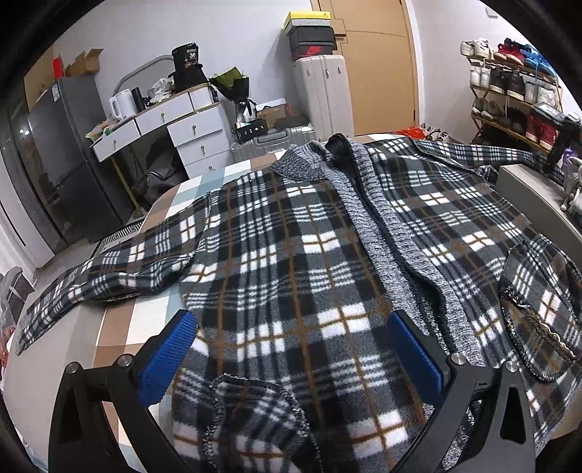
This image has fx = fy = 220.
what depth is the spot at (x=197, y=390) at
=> 14.3 centimeters.
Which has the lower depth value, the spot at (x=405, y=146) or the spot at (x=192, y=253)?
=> The spot at (x=192, y=253).
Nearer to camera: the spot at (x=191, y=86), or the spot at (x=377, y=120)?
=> The spot at (x=191, y=86).
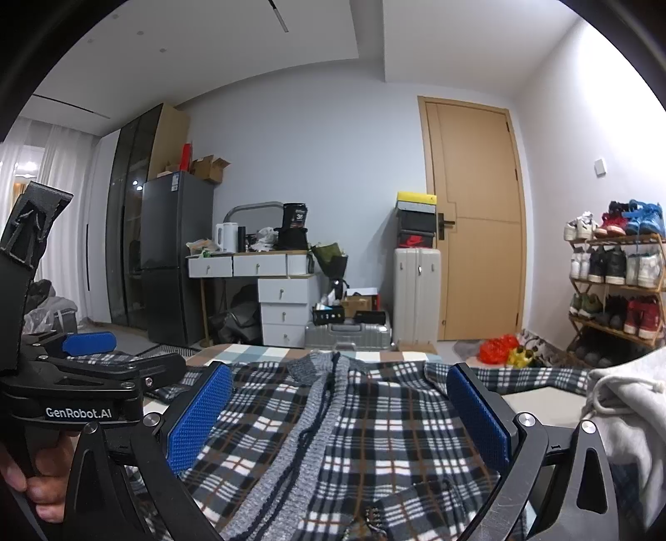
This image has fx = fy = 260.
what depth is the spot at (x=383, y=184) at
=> 189.6 centimeters.
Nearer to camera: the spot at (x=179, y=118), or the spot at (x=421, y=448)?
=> The spot at (x=421, y=448).
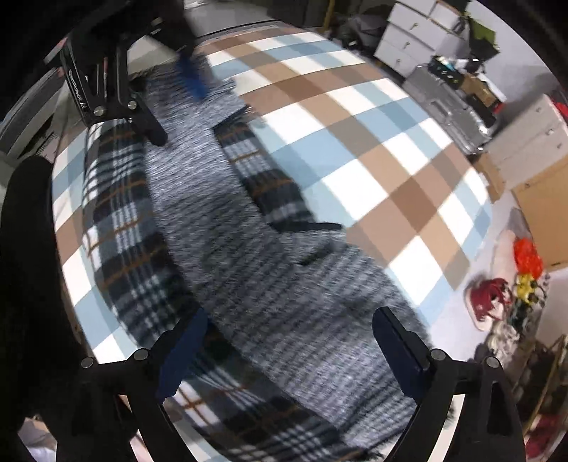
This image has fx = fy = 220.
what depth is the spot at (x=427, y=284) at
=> 23.2 centimeters.
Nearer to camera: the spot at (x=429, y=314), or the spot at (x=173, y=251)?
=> The spot at (x=173, y=251).
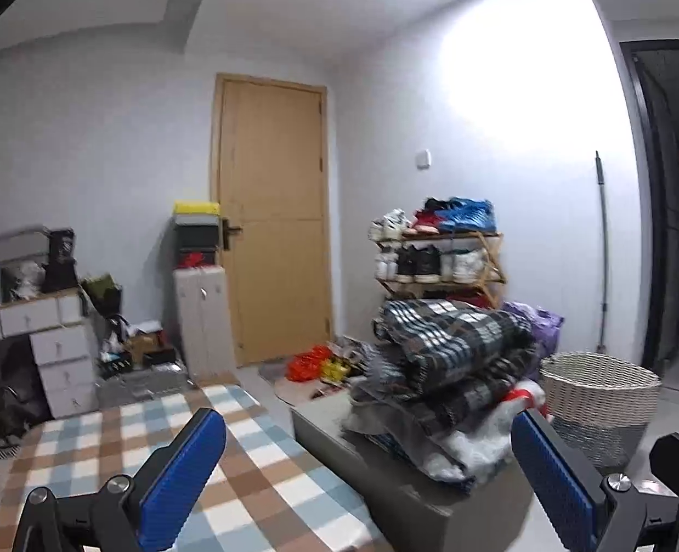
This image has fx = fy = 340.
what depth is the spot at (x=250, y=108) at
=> 202.1 centimeters.
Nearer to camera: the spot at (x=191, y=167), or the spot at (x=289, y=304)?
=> The spot at (x=191, y=167).
